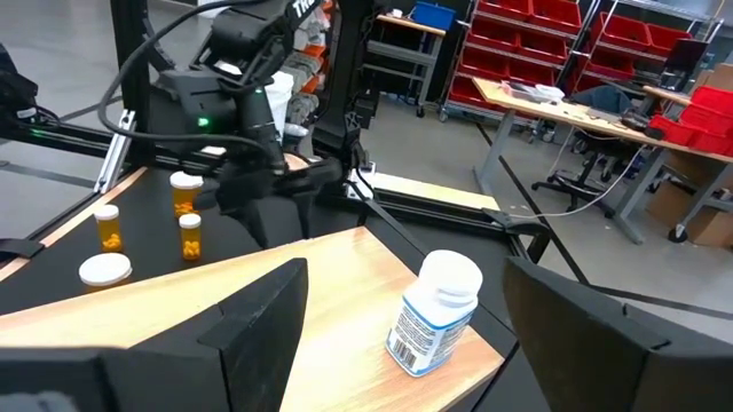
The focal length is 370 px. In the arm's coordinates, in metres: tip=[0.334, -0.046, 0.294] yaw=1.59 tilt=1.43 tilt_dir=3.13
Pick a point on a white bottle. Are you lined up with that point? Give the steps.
White bottle: at (441, 296)
Where the gripper would land, going straight down: below the picture
Offset right in the picture ≈ 0.054 m
Offset up in the picture ≈ 0.091 m
Picture right, in the arm's axes = (cos(yaw), sin(yaw)) = (cos(1.59), sin(1.59)) = (-0.019, 1.000)
Picture up, in the arm's axes = (-sin(yaw), cos(yaw)) = (-1.000, -0.019)
Move = offset right × picture right + offset up × picture up = 0.054 × (-0.019, 1.000) + 0.091 × (-1.000, -0.019) = (-0.092, 0.052) m
Target = tip + move = (0.334, -0.046) + (-0.092, 0.052) = (0.242, 0.006) m
Distance to move = √((-0.092)² + 0.052²) = 0.106 m
Lined up (within 0.02 m)? 0.106 ≥ 0.02, so no
